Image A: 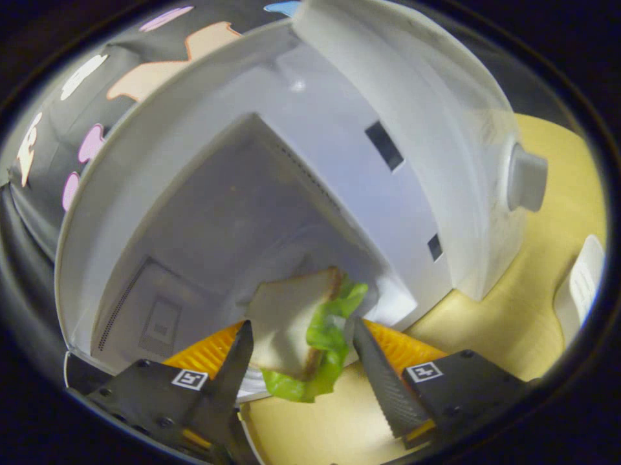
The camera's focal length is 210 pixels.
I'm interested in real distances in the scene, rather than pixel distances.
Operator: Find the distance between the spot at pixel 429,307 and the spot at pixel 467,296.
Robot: Approximately 4.4 centimetres
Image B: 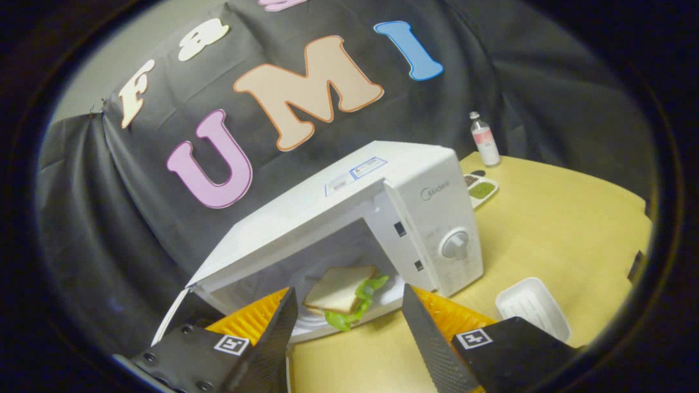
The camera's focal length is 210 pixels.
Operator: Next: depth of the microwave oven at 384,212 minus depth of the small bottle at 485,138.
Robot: Approximately -25.9 centimetres
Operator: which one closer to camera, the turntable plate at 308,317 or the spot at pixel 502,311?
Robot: The spot at pixel 502,311
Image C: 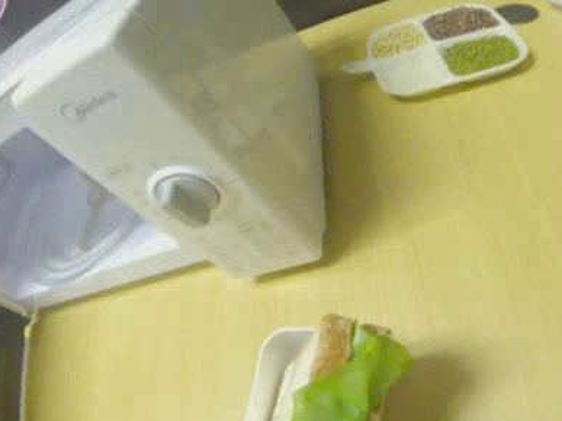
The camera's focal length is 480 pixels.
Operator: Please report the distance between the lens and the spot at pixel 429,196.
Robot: Approximately 34.1 centimetres
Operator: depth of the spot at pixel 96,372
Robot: Approximately 40.9 centimetres
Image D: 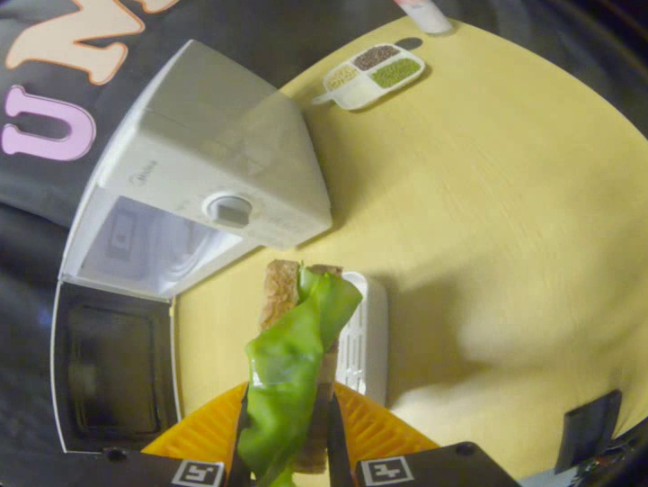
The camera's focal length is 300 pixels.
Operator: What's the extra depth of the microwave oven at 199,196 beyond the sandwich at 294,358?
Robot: Approximately 13.1 centimetres
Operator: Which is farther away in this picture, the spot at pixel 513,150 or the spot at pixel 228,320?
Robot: The spot at pixel 228,320
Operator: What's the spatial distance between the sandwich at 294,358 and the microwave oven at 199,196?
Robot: Approximately 18.7 centimetres
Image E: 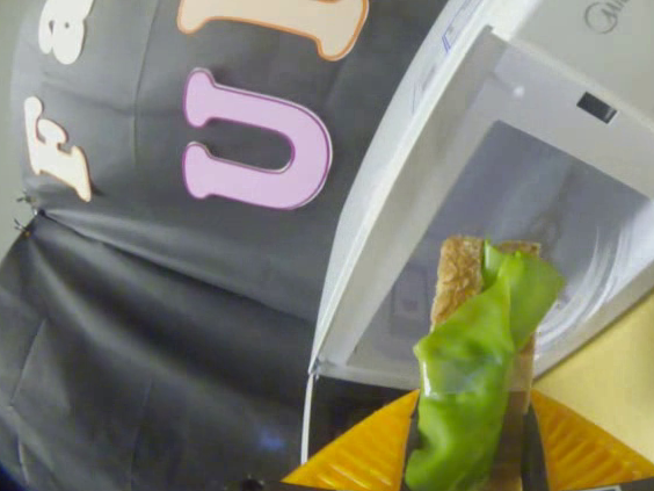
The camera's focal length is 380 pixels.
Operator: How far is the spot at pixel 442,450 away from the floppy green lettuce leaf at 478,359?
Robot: Approximately 3.2 centimetres
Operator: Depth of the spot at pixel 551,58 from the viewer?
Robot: Approximately 10.1 centimetres
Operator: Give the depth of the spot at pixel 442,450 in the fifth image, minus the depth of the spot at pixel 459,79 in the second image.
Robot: -47.1 centimetres
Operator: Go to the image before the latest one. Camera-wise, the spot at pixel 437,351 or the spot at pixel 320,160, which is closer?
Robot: The spot at pixel 437,351
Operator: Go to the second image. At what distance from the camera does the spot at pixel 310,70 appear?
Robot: Approximately 48.8 centimetres
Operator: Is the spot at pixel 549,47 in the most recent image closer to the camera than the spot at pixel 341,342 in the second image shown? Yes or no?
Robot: Yes
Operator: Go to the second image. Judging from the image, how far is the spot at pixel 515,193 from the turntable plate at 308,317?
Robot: Approximately 55.5 centimetres
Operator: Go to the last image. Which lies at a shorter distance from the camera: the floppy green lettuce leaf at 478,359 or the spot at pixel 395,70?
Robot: The floppy green lettuce leaf at 478,359
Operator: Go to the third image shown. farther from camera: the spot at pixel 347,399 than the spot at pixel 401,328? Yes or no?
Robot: No
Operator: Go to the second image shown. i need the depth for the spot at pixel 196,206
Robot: Approximately 55.5 centimetres
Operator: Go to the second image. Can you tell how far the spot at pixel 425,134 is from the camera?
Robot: Approximately 61.4 centimetres
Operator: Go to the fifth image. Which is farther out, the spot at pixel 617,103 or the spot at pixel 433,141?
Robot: The spot at pixel 433,141
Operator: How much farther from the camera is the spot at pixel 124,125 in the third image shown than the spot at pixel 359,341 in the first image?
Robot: 12.0 centimetres
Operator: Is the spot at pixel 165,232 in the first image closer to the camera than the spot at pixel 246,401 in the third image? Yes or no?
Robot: Yes
